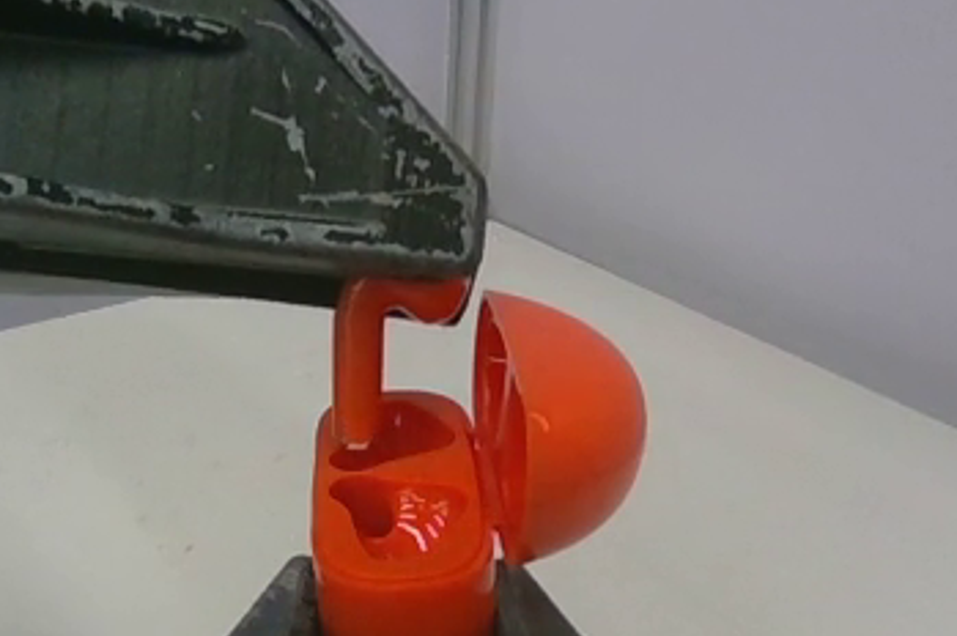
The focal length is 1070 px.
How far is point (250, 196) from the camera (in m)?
0.117
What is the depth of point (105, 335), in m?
0.709
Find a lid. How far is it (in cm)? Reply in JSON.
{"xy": [560, 409], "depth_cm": 11.1}
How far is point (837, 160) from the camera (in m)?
0.669
